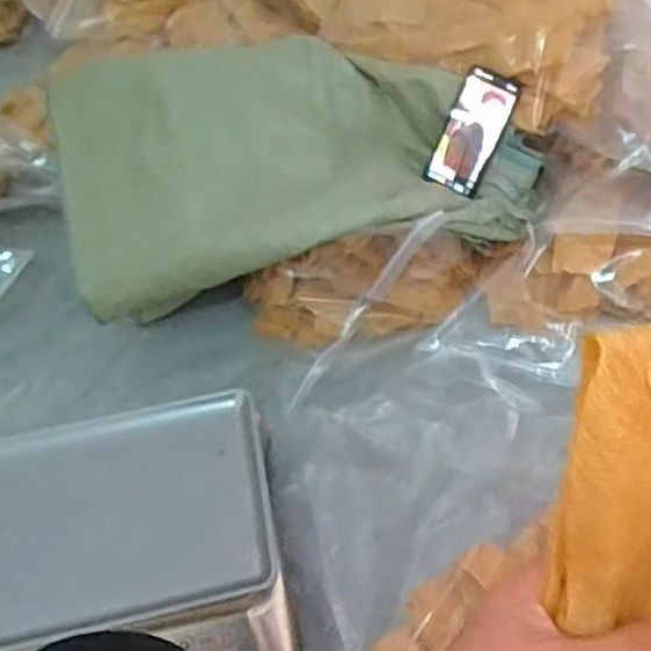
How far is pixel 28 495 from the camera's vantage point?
0.844 meters

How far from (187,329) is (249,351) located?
11.1cm

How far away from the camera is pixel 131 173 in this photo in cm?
100.8

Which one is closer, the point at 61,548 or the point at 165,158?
the point at 61,548

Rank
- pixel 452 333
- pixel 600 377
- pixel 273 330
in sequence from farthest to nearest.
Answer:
pixel 273 330 > pixel 452 333 > pixel 600 377

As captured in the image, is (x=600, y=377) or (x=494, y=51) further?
(x=494, y=51)

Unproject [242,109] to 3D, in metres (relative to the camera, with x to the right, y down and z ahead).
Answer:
(-0.100, -0.273, 1.008)

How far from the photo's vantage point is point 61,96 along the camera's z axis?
1092 millimetres

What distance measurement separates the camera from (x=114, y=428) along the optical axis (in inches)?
34.48

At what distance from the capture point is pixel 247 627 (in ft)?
2.494

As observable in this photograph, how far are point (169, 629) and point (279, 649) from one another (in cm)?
11.0

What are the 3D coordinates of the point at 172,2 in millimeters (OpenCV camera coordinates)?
(-253, -548, 1381)

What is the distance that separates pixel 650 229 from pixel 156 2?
3.063ft

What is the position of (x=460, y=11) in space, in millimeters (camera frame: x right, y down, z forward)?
(184, -421, 1029)

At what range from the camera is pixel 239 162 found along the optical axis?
1000mm

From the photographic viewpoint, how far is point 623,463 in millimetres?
279

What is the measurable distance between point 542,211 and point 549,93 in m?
0.153

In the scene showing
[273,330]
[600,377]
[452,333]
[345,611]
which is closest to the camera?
[600,377]

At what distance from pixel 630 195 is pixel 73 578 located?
812mm

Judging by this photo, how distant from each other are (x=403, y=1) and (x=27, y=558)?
829 mm

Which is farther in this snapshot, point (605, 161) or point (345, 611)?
point (605, 161)

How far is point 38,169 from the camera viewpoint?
3.983 ft

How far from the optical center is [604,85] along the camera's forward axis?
97.9 centimetres
